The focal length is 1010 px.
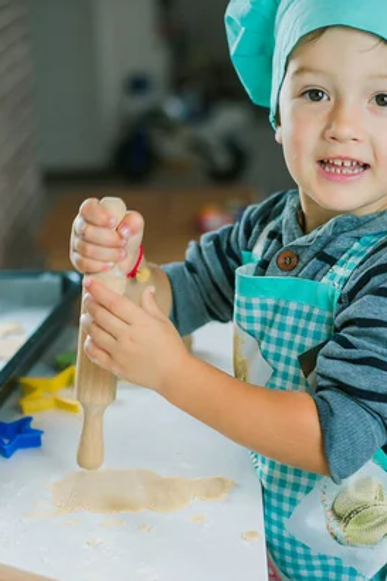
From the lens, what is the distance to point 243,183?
4.27 meters

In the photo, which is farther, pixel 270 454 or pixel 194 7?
pixel 194 7

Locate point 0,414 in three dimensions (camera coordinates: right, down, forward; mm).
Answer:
(-181, 117, 952)

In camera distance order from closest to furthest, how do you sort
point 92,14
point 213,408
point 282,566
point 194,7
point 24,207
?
point 213,408, point 282,566, point 24,207, point 92,14, point 194,7

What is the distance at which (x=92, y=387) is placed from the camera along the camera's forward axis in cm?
75

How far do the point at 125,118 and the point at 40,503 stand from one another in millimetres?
3788

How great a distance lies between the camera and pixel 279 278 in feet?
2.73

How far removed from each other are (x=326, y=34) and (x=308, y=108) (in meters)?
0.06

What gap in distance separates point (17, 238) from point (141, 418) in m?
1.69

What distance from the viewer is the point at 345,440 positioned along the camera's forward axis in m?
0.71

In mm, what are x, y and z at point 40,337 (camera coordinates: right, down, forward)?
(-156, 48, 1034)

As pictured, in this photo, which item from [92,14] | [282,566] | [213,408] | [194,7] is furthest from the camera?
[194,7]

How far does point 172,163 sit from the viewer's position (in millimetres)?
4393

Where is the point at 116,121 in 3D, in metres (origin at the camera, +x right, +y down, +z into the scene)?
(-0.33, -0.74, 4.46)

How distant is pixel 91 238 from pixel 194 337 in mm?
408

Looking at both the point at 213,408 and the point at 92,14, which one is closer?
the point at 213,408

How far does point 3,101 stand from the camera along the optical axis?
243cm

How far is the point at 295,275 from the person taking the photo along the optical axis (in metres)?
0.85

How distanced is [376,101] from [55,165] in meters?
3.75

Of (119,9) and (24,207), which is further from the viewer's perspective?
(119,9)

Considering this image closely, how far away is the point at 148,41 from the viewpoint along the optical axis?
4.45m

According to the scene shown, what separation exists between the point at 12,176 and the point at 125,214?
1.79 metres

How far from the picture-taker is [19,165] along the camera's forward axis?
2.60 metres
